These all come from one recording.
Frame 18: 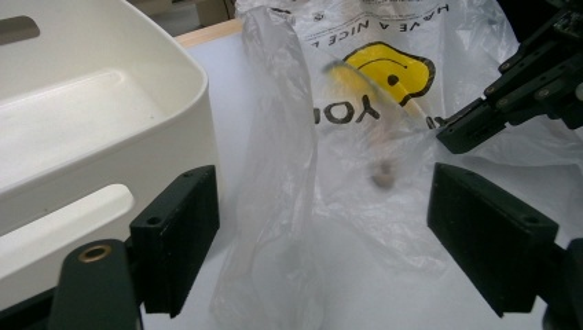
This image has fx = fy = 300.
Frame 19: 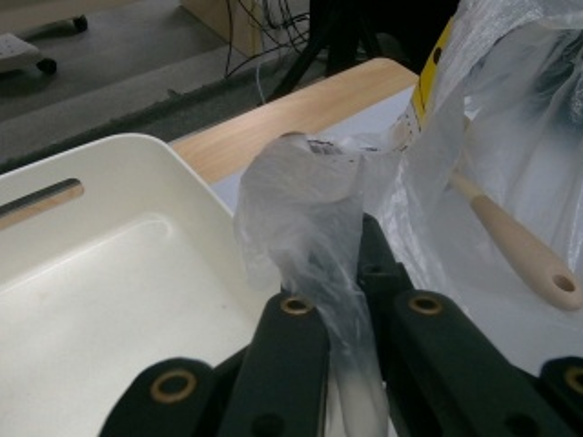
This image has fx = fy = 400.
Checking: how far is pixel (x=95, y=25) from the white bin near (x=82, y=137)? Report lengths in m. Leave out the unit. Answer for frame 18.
0.130
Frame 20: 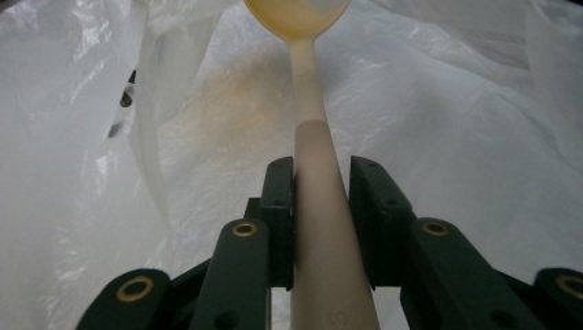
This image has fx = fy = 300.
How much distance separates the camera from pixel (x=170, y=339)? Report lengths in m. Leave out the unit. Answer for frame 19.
0.300
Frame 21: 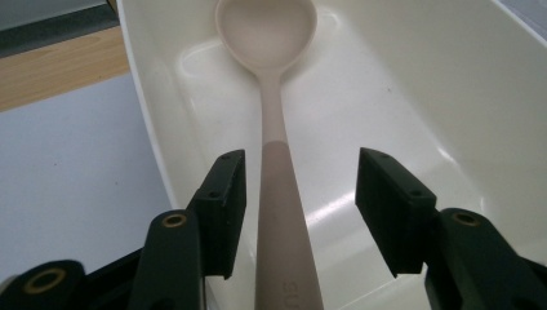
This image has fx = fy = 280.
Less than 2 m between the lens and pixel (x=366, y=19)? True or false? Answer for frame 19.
true
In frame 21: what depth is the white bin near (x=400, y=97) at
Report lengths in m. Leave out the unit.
0.245
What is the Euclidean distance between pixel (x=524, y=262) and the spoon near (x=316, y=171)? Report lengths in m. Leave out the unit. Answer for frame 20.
0.152
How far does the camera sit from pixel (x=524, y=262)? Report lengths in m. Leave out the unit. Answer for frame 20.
0.168
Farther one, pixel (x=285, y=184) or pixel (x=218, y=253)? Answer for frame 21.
pixel (x=285, y=184)
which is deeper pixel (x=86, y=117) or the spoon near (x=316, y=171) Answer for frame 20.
pixel (x=86, y=117)
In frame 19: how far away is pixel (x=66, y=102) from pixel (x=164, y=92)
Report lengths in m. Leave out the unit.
0.345
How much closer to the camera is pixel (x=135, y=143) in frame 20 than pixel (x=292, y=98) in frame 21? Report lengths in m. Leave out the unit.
0.038
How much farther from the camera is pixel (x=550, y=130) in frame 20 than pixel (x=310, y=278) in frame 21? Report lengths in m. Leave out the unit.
0.145
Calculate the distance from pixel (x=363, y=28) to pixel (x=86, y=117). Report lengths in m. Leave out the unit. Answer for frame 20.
0.258
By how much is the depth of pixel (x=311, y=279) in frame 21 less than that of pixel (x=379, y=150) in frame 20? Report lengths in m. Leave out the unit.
0.133
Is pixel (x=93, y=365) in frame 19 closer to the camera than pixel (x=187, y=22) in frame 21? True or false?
false
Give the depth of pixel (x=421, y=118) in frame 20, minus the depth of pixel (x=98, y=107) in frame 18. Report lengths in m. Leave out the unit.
-0.072
